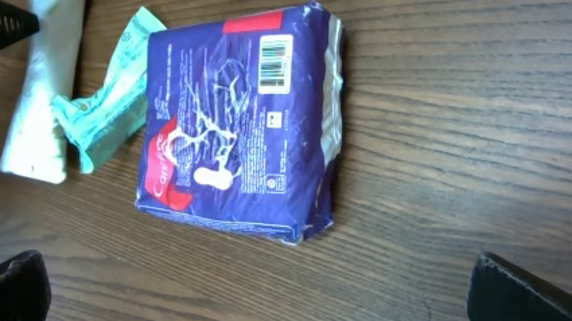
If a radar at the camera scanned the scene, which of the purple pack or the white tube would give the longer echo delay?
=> The white tube.
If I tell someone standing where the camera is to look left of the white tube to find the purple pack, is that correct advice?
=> No.
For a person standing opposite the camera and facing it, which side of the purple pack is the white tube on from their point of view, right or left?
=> Right.
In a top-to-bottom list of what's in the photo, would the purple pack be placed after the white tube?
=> No.
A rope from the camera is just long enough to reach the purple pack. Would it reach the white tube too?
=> No.
